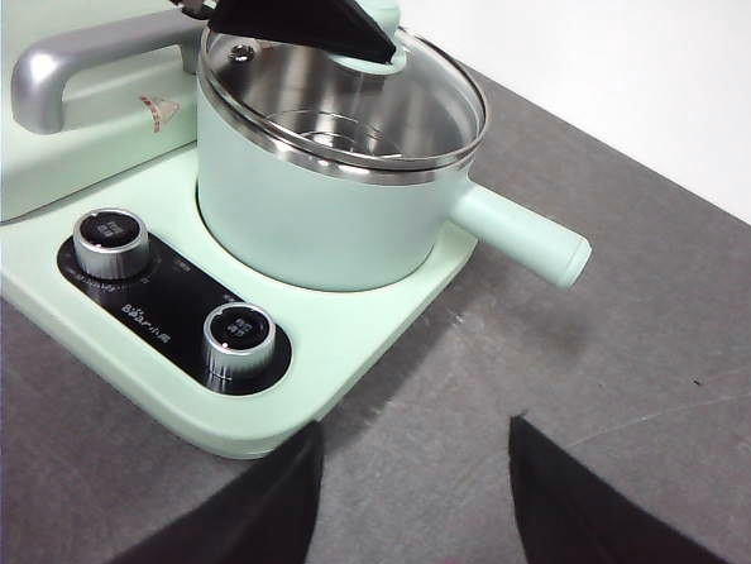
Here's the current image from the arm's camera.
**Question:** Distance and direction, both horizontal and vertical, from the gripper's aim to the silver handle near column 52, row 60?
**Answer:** 0.178 m to the left / 0.081 m up.

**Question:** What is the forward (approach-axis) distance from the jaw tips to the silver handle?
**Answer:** 0.199 m.

